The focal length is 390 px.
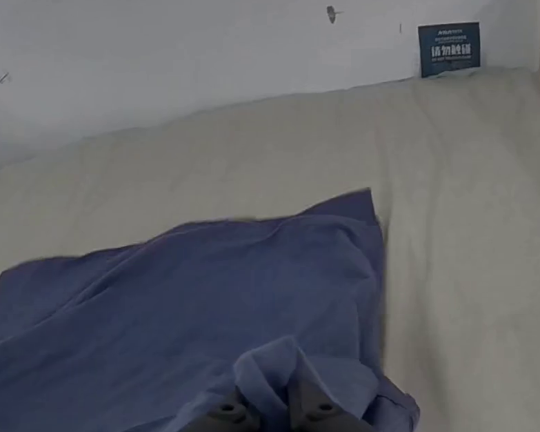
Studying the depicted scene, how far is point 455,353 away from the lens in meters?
0.353

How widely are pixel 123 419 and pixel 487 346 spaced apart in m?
0.385

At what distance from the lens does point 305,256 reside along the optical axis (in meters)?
0.474

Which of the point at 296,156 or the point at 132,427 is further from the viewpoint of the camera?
the point at 296,156

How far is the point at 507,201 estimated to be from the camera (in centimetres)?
48.9

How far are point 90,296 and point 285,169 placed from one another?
15.05 inches

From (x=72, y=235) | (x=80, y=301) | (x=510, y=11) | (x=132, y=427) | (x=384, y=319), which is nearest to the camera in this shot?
(x=132, y=427)

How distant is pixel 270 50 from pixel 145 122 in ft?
1.372

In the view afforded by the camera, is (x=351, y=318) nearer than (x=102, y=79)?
Yes

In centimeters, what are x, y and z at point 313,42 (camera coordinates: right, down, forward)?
(11.1, -44.5, 94.0)

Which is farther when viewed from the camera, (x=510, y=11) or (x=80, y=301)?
(x=510, y=11)

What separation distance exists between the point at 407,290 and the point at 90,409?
0.382 metres

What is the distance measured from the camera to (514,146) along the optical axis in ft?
1.905

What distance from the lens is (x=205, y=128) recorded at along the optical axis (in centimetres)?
90.5

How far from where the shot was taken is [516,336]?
346 mm

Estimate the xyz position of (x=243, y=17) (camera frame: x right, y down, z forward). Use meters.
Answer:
(-0.066, -0.498, 0.904)

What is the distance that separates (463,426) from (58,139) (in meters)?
1.258

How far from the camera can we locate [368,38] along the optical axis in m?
0.923

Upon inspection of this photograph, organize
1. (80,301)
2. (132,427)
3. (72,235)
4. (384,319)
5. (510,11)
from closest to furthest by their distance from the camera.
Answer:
(132,427)
(384,319)
(80,301)
(72,235)
(510,11)

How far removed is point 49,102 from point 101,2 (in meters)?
0.358

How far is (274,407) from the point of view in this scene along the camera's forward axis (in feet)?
0.307

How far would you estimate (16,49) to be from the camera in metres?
0.930

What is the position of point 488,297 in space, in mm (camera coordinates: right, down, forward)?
(246, 90, 391)
